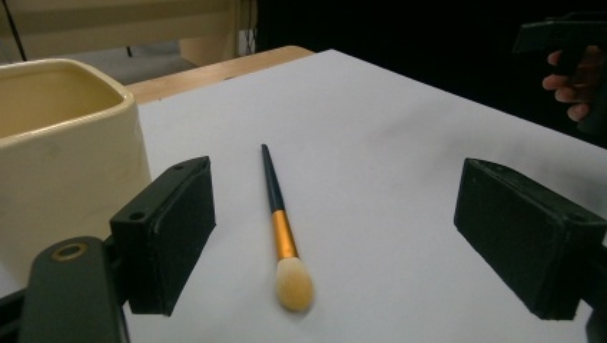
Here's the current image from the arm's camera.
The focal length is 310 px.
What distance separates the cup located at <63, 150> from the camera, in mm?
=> 142
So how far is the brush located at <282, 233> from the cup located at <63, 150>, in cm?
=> 14.7
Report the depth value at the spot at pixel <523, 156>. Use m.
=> 0.407
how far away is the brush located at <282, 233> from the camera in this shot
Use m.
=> 0.239
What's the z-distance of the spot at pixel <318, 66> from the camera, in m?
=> 0.559
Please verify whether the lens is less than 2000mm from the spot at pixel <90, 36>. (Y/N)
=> Y
